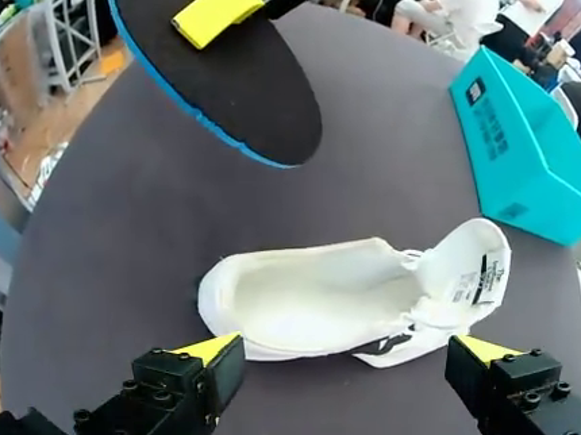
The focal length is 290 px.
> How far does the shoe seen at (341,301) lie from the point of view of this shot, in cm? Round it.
21 cm.
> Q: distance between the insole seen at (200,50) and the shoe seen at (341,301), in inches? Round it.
8 in.
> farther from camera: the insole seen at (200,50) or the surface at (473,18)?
The surface at (473,18).
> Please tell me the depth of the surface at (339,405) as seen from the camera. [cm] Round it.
23 cm.
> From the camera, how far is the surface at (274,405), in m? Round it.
0.22 m.
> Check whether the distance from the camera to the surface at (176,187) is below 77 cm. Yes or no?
Yes.
